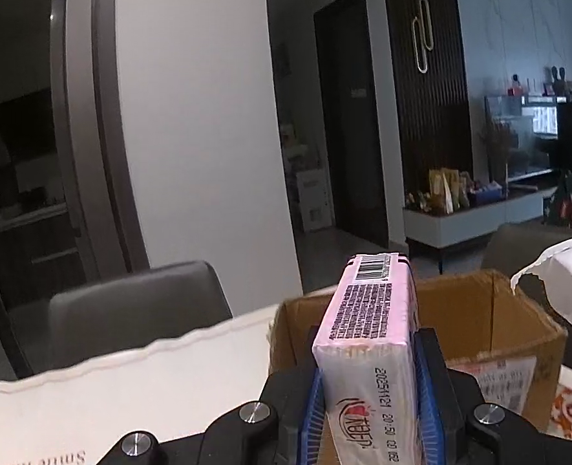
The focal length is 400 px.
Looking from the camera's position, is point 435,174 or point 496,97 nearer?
point 435,174

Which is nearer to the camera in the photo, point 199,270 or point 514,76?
point 199,270

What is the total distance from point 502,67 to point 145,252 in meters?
2.978

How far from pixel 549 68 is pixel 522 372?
3844 millimetres

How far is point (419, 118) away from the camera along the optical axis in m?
2.565

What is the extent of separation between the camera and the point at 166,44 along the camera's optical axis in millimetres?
1296

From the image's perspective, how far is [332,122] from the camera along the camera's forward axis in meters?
3.509

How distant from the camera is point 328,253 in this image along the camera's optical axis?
10.561 feet

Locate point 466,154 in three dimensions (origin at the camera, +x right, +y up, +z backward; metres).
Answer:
(1.351, 0.602, -2.751)

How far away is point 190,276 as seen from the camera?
0.731m

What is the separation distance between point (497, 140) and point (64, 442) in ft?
10.011

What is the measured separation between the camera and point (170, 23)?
1281 mm

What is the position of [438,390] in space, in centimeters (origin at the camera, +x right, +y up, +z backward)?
(3.3, -3.6, -7.9)

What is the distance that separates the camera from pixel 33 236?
2.926 meters

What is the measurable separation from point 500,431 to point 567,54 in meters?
4.388

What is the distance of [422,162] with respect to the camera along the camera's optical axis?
2.646 meters

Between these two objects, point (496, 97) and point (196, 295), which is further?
point (496, 97)

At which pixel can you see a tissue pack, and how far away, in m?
[370,381], 0.093 m
